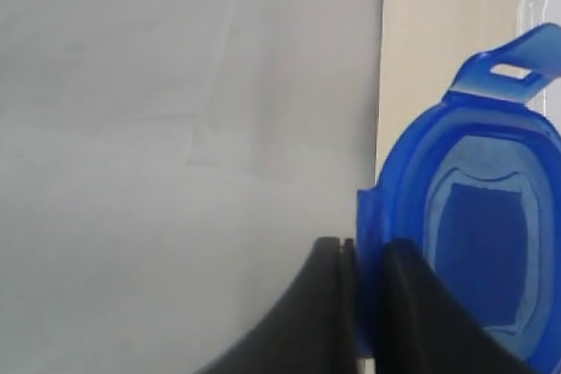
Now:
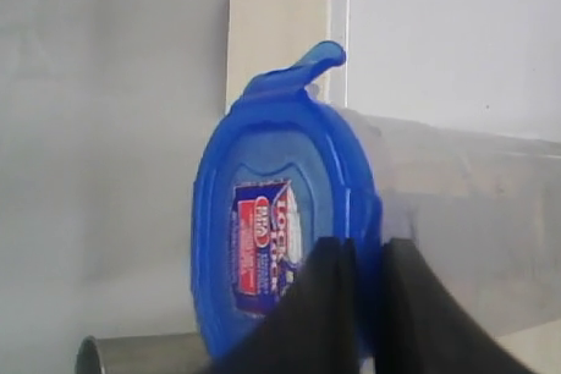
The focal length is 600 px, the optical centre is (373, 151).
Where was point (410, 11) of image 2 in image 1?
out of view
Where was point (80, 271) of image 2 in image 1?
hidden
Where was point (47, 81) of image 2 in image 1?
[213, 167]
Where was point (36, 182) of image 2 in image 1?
[196, 271]
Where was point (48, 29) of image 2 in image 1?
[217, 116]
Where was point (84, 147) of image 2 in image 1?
[243, 235]
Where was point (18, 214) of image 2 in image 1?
[178, 305]
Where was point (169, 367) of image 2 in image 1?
out of view
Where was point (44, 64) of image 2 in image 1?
[211, 150]
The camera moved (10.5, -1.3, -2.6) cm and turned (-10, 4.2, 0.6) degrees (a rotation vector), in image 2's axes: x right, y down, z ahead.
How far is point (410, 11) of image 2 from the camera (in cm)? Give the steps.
Match in image 1: out of view, so can't triangulate
Estimated depth ≈ 37.9 cm
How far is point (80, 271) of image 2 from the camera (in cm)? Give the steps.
Match in image 1: hidden, so can't triangulate
Estimated depth ≈ 52.4 cm
